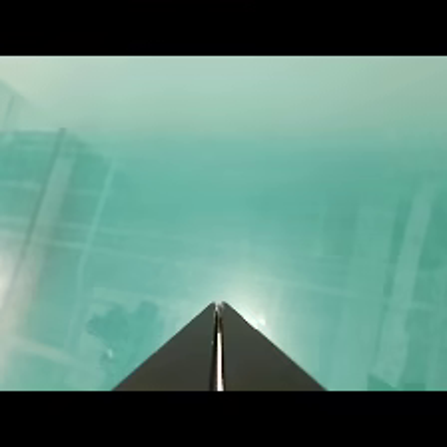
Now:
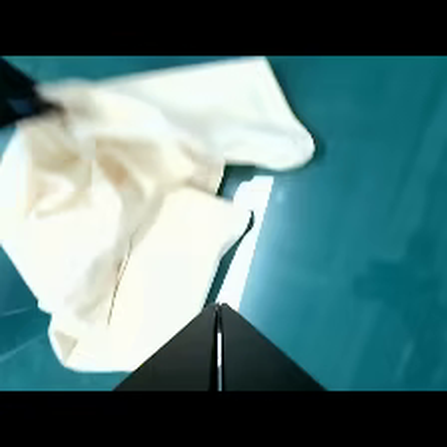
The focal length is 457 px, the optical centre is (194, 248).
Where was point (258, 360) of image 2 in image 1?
on the gripper
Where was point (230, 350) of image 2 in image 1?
on the gripper
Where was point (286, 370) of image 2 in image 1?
on the gripper
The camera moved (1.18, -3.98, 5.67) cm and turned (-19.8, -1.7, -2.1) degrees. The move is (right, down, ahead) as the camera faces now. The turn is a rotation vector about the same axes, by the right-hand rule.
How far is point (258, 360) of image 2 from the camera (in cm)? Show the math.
Match in image 1: it moves with the camera, so can't triangulate
Estimated depth: about 12.2 cm
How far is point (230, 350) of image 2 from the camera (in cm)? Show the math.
Match in image 1: it moves with the camera, so can't triangulate
Estimated depth: about 12.8 cm
